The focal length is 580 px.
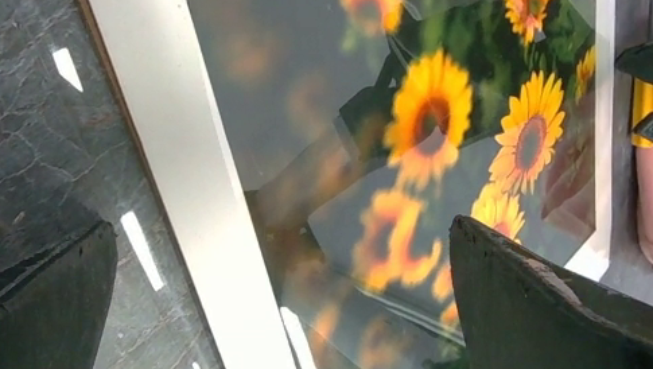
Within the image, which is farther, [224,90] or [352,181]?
[352,181]

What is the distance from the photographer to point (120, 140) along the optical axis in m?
0.15

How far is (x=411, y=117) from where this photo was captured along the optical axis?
0.750ft

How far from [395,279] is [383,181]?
0.05 meters

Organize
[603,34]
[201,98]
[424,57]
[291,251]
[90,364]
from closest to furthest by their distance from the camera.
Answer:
[90,364] → [201,98] → [291,251] → [424,57] → [603,34]

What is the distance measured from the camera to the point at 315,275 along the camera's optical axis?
0.686ft

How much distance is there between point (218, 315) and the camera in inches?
7.13

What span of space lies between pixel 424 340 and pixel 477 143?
0.09 metres

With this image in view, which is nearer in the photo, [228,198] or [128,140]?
[128,140]

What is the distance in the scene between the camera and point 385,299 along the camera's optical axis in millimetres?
245

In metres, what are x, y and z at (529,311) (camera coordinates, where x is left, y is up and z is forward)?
(-0.034, -0.022, 0.103)

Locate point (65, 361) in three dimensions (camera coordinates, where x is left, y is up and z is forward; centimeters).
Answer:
(5.2, -3.5, 11.4)

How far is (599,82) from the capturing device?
0.36 metres

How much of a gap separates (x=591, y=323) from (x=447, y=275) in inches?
7.64

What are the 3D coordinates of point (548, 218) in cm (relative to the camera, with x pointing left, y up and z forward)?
(-12.7, -1.9, 34.6)

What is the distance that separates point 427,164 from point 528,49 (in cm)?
9.0

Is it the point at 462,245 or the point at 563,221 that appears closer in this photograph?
the point at 462,245

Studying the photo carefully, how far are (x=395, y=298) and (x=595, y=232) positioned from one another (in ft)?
0.73

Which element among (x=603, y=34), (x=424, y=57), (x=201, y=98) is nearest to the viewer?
(x=201, y=98)

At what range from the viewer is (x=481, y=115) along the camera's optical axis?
26.6cm

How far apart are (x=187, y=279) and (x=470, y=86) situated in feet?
0.49

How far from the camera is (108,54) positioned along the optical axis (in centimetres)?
13.6

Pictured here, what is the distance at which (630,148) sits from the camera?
16.82 inches
